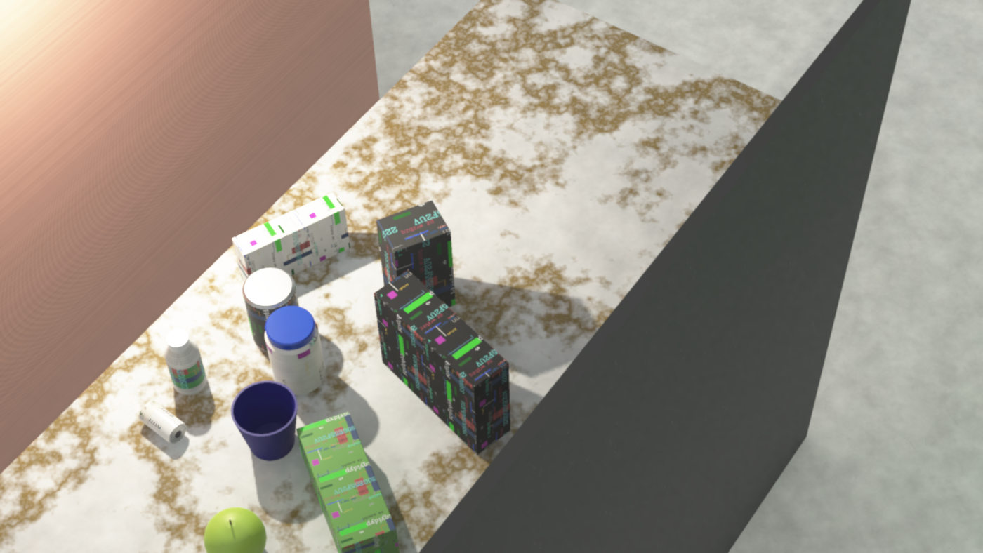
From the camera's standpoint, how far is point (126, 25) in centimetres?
254.1

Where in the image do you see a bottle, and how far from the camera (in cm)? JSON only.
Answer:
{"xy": [185, 363], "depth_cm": 223.2}

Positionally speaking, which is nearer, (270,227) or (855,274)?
(270,227)

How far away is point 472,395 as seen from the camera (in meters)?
2.105

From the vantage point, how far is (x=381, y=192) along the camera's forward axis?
2518mm

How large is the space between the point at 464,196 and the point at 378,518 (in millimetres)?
621

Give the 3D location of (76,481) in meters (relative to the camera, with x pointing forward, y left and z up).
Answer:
(2.205, 0.565, -0.278)

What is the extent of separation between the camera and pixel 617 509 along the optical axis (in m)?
2.226

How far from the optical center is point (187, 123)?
2799 millimetres

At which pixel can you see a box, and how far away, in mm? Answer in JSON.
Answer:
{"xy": [347, 487], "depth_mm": 2111}

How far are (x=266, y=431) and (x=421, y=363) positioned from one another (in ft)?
0.800

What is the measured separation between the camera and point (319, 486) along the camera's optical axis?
2112 mm

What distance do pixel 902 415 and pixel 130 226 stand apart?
5.171 feet

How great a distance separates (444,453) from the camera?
2.219 meters

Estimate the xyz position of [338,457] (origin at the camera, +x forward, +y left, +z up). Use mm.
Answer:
(2140, 203, -239)

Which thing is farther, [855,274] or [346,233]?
[855,274]

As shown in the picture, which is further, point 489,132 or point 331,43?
point 331,43

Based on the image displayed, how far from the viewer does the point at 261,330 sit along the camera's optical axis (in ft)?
7.512

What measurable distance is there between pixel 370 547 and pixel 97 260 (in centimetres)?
93.0
